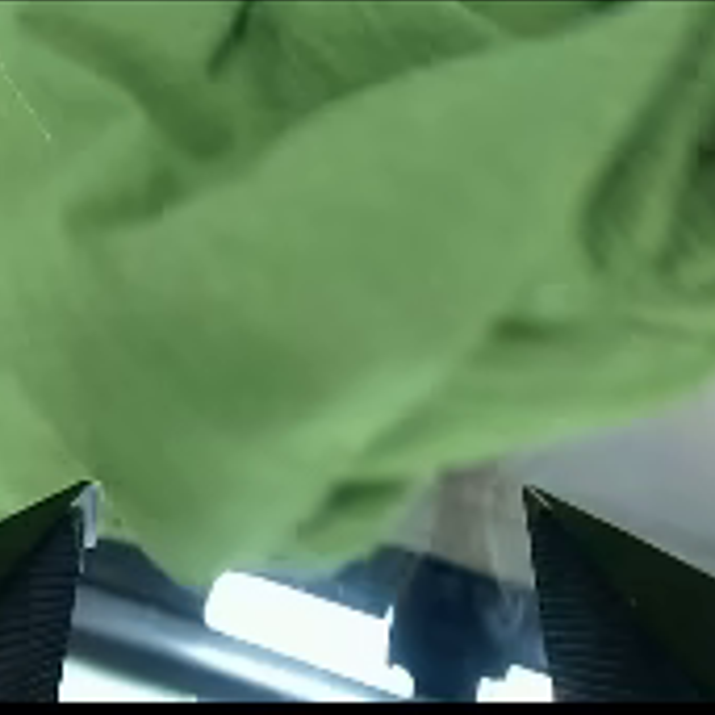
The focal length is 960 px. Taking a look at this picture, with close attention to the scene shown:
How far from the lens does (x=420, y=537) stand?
0.257m

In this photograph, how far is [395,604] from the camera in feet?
0.864

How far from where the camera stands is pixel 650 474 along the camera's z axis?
0.809 ft

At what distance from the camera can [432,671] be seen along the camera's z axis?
26.5 cm

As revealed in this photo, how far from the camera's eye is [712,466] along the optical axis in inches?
9.65

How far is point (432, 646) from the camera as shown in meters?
0.264

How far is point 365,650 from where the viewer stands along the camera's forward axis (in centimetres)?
26.8

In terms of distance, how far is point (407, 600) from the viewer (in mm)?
262

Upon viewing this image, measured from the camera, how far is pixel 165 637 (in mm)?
273
